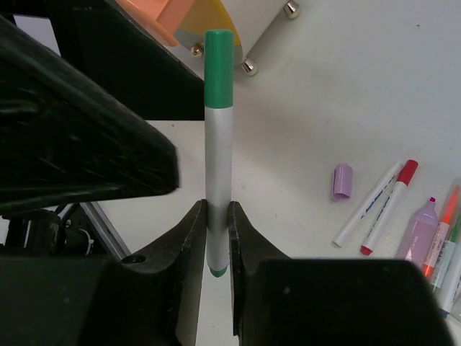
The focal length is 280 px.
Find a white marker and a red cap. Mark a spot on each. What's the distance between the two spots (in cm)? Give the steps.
White marker: at (392, 171), depth ≈ 33.2 cm
Red cap: at (405, 176), depth ≈ 32.4 cm
Offset in the image plane ≈ 1.2 cm
Depth offset = 33.2 − 32.4 = 0.8 cm
Distance = √(offset in the image plane² + depth offset²) = √(1.2² + 0.8²) = 1.4 cm
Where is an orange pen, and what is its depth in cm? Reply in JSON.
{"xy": [444, 225], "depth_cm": 29.3}
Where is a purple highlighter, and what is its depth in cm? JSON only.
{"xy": [418, 237], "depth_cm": 29.4}
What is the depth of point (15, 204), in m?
0.074
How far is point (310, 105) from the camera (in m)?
0.417
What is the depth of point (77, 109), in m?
0.064
